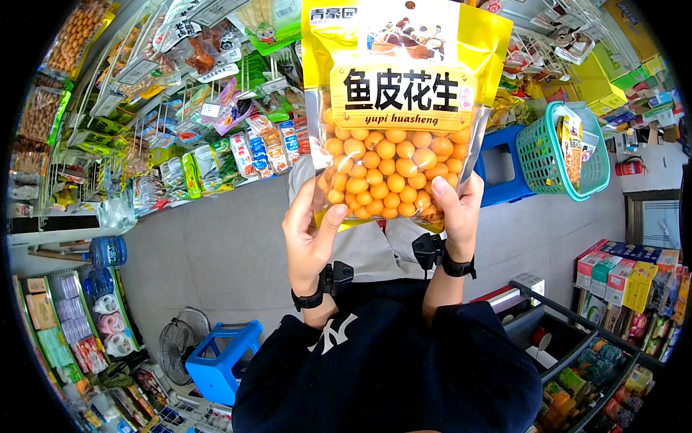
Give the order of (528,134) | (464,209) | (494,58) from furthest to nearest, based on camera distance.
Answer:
(528,134)
(464,209)
(494,58)

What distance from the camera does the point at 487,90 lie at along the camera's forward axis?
0.448 feet

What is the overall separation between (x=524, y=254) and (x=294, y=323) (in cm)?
140.5

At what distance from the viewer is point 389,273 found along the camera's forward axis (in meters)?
0.485

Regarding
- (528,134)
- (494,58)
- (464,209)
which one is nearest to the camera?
(494,58)

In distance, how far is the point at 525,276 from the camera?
3.410 ft

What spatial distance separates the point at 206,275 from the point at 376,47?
1.505 m

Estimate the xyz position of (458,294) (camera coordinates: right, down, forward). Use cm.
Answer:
(19.0, 13.3, 33.4)

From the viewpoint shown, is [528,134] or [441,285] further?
[528,134]

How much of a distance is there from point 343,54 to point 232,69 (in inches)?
14.21

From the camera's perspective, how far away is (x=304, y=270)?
25.1cm

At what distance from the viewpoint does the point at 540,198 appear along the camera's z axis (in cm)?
104.8

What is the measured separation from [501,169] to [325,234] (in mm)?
1271

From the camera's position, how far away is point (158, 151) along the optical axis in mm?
913

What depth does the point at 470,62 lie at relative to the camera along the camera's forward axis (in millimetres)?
122

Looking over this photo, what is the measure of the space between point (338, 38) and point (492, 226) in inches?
49.82

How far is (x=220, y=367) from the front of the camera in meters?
0.764

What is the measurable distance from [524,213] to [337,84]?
4.633ft

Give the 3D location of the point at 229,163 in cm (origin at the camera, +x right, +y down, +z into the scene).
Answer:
(-51.0, -23.0, 87.8)

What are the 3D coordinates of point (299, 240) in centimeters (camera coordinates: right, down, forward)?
(-4.7, 2.4, 22.7)

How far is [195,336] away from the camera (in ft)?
3.755
